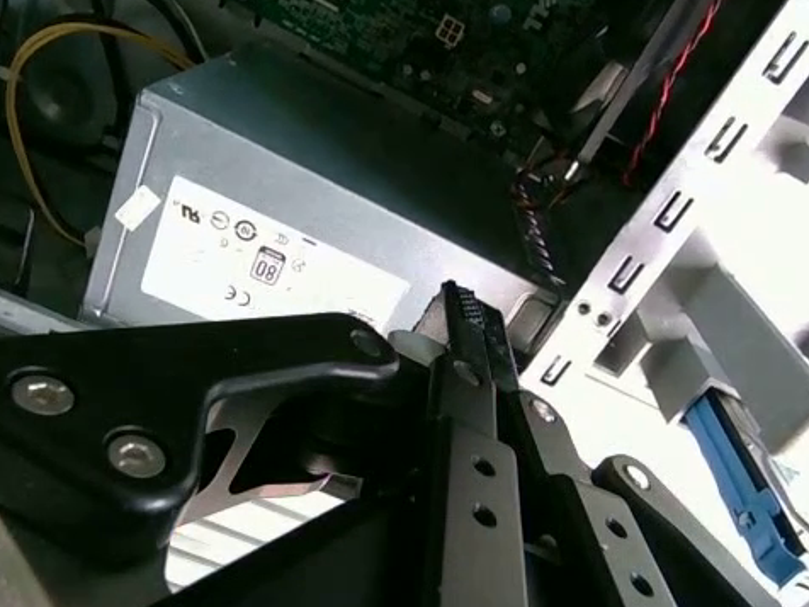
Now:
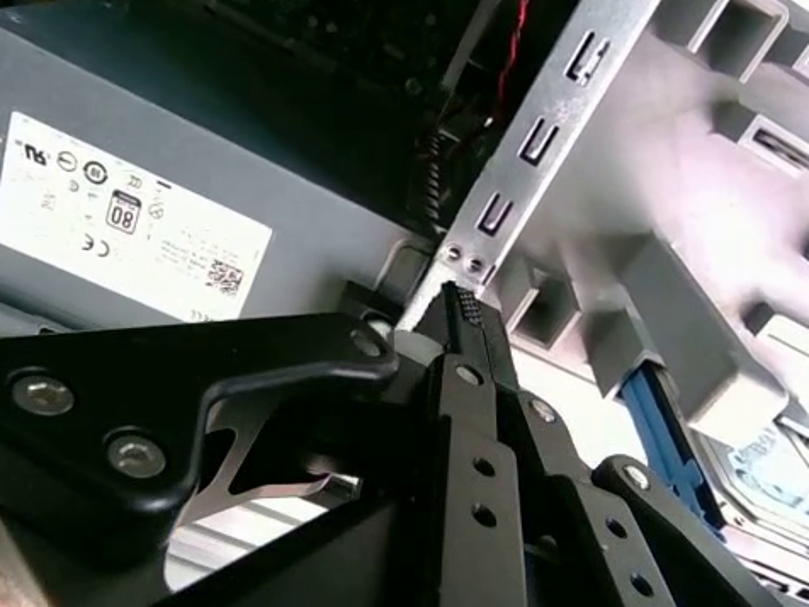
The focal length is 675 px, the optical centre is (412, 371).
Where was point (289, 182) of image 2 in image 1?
[427, 241]
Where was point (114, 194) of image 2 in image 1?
[261, 250]
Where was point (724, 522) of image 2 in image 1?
[803, 550]
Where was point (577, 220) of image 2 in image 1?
hidden
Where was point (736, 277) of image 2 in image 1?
[797, 308]
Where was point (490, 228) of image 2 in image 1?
[619, 287]
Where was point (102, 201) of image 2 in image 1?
[249, 256]
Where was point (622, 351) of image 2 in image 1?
[686, 377]
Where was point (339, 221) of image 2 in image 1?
[470, 276]
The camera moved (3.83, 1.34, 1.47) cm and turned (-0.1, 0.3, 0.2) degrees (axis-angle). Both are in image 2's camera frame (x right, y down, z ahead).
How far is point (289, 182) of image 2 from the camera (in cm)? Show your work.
Same point in image 1: (427, 241)
Lens distortion: small
Without the rotation = (427, 241) rotated by (0.1, -0.3, -0.2) degrees = (423, 240)
Disparity in x = 423 − 289 = 134 px
Pixels from centre = 423 − 412 = 11 px
Depth = (focal length × move right − pixels from centre × move ahead) ÷ disparity = (675 × 3.83 − 11 × 1.47) ÷ 134 = (2585.25 − 16.17) ÷ 134 = 2569.08 ÷ 134 = 19.2 cm
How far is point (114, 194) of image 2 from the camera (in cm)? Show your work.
Same point in image 1: (261, 250)
Lens distortion: small
Without the rotation = (261, 250) rotated by (0.1, -0.3, -0.2) degrees = (257, 249)
Disparity in x = 257 − 114 = 143 px
Pixels from centre = 257 − 412 = -155 px
Depth = (focal length × move right − pixels from centre × move ahead) ÷ disparity = (675 × 3.83 − (-155) × 1.47) ÷ 143 = (2585.25 − (-227.85)) ÷ 143 = 2813.1 ÷ 143 = 19.7 cm
